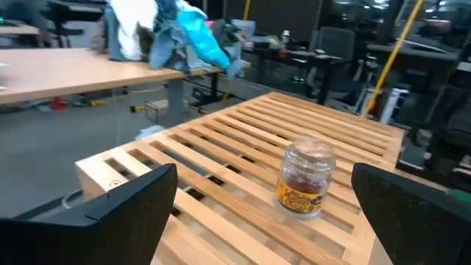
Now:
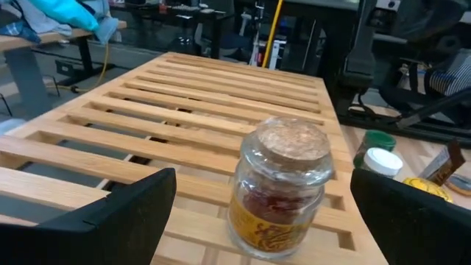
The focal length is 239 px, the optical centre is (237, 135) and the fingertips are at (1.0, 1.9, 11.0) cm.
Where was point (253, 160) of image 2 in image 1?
[291, 157]
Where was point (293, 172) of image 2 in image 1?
[310, 163]
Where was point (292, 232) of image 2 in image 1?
[303, 199]
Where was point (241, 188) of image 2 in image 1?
[283, 172]
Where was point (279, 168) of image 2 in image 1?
[304, 161]
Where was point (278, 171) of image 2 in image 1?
[303, 162]
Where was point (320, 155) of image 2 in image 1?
[321, 156]
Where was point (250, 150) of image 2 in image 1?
[291, 151]
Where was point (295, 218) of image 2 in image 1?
[307, 188]
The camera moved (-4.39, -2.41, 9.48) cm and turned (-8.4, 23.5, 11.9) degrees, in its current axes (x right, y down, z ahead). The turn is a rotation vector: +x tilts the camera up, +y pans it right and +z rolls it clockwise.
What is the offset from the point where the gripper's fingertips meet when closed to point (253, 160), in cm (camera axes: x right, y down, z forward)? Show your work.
In image 1: (291, 157)
Lens distortion: small
With the camera's turn undone = (291, 157) rotated by (8.4, -23.5, -11.9) degrees = (192, 120)
Disparity in x = 192 - 253 = -61 px
Pixels from centre = 192 - 237 = -45 px
Depth = (focal length × move right - pixels from centre × move ahead) / disparity = (239 × (-4.39) - (-45) × 9.48) / (-61) = (-1049.21 - (-426.6)) / (-61) = -622.61 / (-61) = 10.2 cm
Right of the camera = (x - centre x) × depth / focal length = (253 - 237) × 10.2 / 239 = 0.7 cm
Down from the camera = (y - centre y) × depth / focal length = (160 - 135) × 10.2 / 239 = 1.1 cm
Offset = (right, down, depth) - fingertips = (0.7, 1.1, 10.2) - (1.0, 1.9, 11.0) = (-0.3, -0.8, -0.8) cm
Between the fingers? maybe
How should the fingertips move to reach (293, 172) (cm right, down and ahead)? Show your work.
In image 1: (310, 163)
Lens distortion: small
With the camera's turn undone = (310, 163) rotated by (8.4, -23.5, -11.9) degrees = (211, 122)
Disparity in x = 211 - 293 = -82 px
Pixels from centre = 211 - 237 = -26 px
Depth = (focal length × move right - pixels from centre × move ahead) / disparity = (239 × (-4.39) - (-26) × 9.48) / (-82) = (-1049.21 - (-246.48)) / (-82) = -802.73 / (-82) = 9.8 cm
Right of the camera = (x - centre x) × depth / focal length = (293 - 237) × 9.8 / 239 = 2.3 cm
Down from the camera = (y - centre y) × depth / focal length = (172 - 135) × 9.8 / 239 = 1.5 cm
Offset = (right, down, depth) - fingertips = (2.3, 1.5, 9.8) - (1.0, 1.9, 11.0) = (1.3, -0.4, -1.2) cm
Between the fingers? yes
